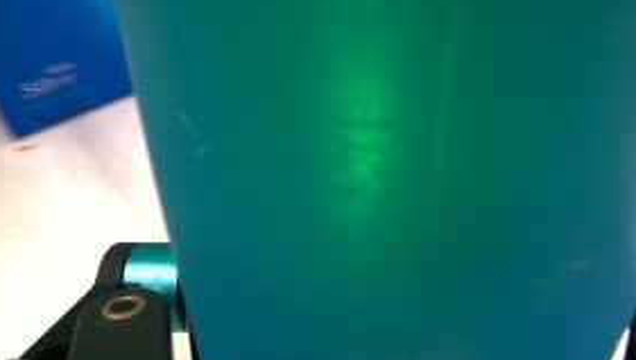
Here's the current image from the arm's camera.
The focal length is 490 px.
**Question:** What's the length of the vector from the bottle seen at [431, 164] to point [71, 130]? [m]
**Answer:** Around 0.348 metres.

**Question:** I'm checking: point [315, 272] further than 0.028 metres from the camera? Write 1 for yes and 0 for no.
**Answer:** 1

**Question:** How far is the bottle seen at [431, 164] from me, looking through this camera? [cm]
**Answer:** Around 4.6 centimetres.

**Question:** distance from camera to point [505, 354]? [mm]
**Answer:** Around 59 millimetres.

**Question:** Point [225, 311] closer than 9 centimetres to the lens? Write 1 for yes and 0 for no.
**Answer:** 1

